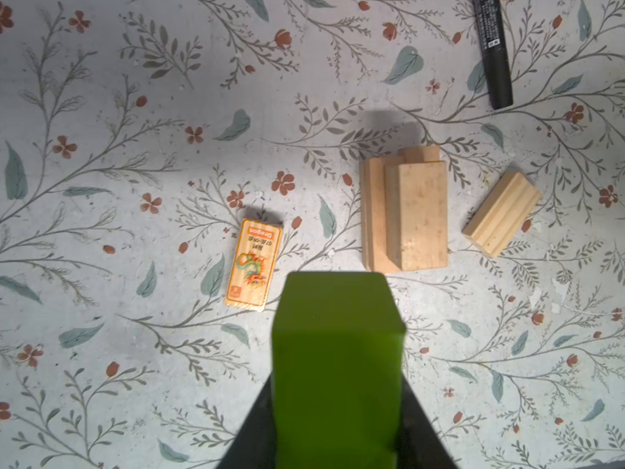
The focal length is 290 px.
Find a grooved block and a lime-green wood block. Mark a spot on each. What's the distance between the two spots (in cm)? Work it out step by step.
Grooved block: pixel (505, 209), depth ~ 22.4 cm
Lime-green wood block: pixel (338, 328), depth ~ 6.3 cm
Gap in the image plane ~ 13.5 cm
Depth gap = 22.4 - 6.3 = 16.1 cm
Total distance = sqrt(gap in the image plane**2 + depth gap**2) = sqrt(13.5**2 + 16.1**2) = 21.0 cm
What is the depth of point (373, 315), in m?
0.07
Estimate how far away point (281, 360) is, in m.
0.06
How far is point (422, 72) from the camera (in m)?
0.22
